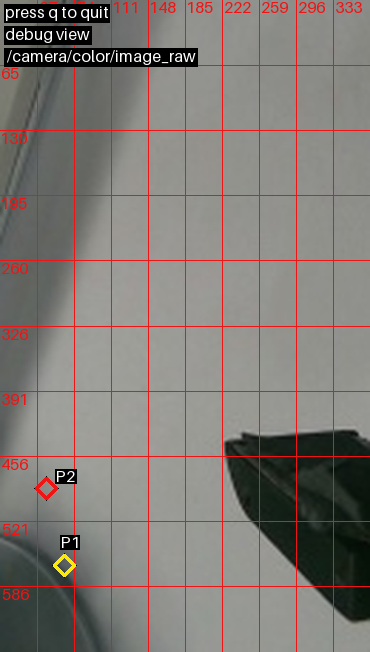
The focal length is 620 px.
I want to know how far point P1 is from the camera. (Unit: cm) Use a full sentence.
The depth of point P1 is 31.6 cm.
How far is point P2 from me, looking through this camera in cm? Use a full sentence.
The camera depth at point P2 is 31.3 cm.
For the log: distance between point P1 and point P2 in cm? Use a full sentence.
From point P1 to point P2 it is 3.8 cm.
